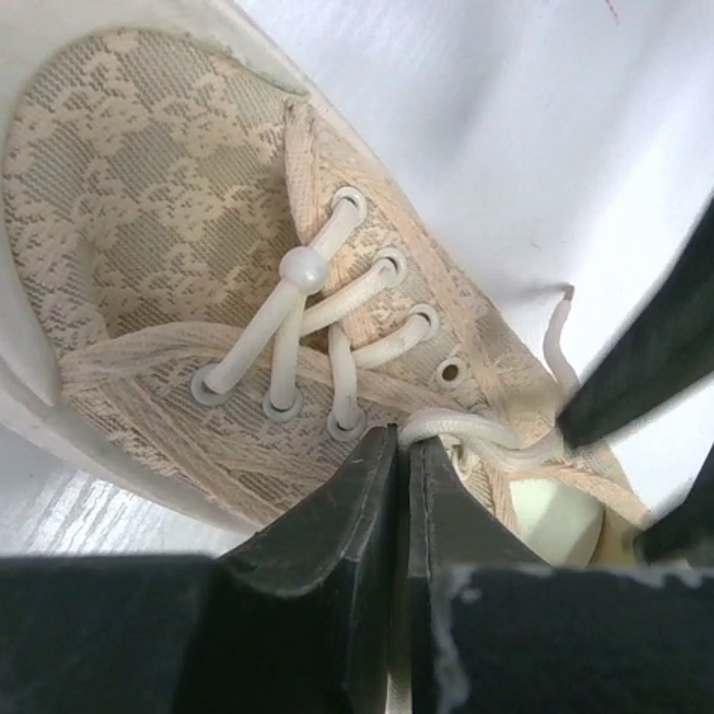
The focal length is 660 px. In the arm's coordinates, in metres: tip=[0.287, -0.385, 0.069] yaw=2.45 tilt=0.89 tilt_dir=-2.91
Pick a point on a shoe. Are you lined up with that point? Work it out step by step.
Shoe: at (122, 226)
Where the gripper would land, going straight down: (297, 388)
Offset right in the image ≈ -0.052 m
Offset up in the image ≈ 0.049 m
Image right, in the arm's axes = (cos(yaw), sin(yaw)) = (cos(2.45), sin(2.45)) = (-0.770, 0.638)
Image up, in the arm's axes = (-sin(yaw), cos(yaw)) = (-0.638, -0.770)
Move = offset right × image right + offset up × image up = -0.052 × (-0.770, 0.638) + 0.049 × (-0.638, -0.770) = (0.009, -0.071) m
New position = tip + move = (0.287, -0.385) + (0.009, -0.071) = (0.296, -0.456) m
Distance to move = √(0.009² + (-0.071)²) = 0.072 m
Lined up (within 0.02 m)? 0.072 ≥ 0.02, so no
